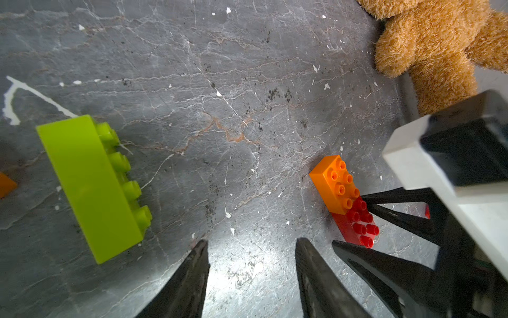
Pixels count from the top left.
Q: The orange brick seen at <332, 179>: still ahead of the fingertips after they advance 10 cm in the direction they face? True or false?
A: False
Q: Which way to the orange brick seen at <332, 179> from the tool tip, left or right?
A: Right
